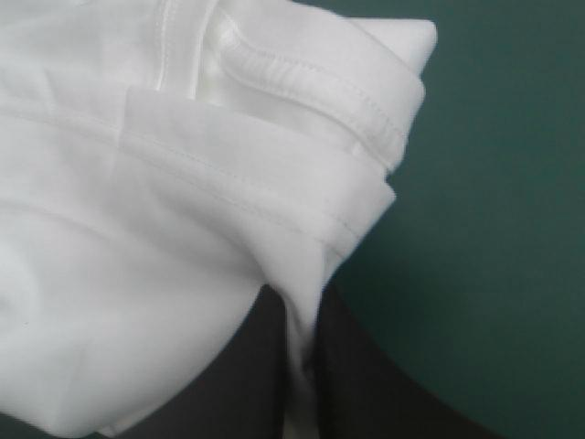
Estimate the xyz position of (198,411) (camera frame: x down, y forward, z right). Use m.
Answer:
(0.031, 0.066, -0.013)

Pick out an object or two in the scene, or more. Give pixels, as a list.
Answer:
- stitched hem [311,86]

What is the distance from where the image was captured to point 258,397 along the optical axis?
72mm

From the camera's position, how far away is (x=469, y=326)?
0.174 meters

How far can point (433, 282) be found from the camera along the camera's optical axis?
17.7 centimetres

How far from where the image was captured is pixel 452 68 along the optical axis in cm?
18.3

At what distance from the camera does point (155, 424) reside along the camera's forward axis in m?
0.062

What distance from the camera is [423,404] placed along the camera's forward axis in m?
0.068

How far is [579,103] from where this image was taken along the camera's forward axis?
0.176 meters

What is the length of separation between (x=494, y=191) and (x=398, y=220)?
39 mm

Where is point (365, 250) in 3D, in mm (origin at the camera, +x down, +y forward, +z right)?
(21, 181, 29)

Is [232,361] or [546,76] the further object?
[546,76]

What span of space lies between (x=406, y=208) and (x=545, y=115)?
0.064 metres

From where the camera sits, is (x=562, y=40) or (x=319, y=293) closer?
(x=319, y=293)

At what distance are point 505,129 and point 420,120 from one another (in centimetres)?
3.2

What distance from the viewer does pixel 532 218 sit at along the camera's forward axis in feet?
0.572

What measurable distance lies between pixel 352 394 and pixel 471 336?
4.77 inches

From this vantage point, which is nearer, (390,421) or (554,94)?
(390,421)
